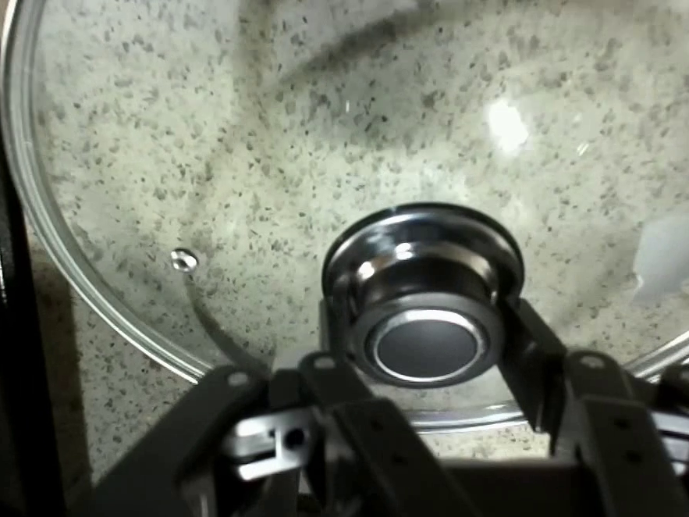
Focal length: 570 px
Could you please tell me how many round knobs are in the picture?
One knob

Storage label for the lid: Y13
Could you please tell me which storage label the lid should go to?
Y13

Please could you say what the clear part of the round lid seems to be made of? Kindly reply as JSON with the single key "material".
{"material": "glass"}

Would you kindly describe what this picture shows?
A black robotic gripper is at the knob of a clear, round lid with a metal rim, which is over a speckled, light-coloured surface.

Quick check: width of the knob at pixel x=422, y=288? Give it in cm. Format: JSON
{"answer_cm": 5.4}

